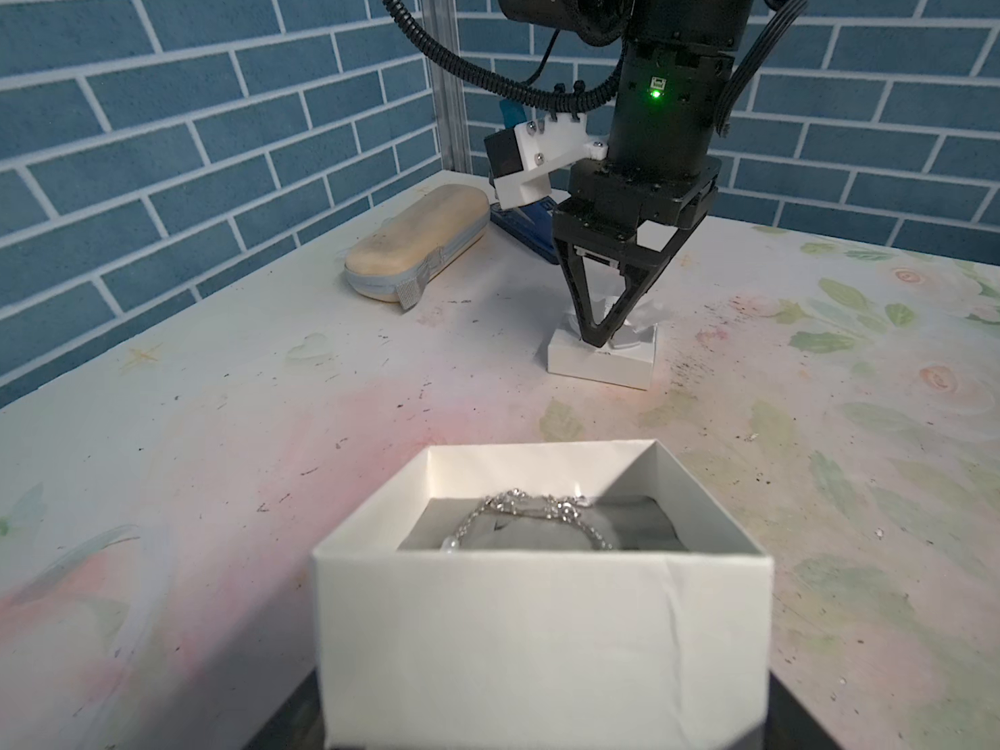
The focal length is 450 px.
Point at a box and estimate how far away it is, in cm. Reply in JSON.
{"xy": [503, 650], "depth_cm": 5.6}
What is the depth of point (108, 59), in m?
0.35
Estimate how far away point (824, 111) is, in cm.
49.3
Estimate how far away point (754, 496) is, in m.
0.26
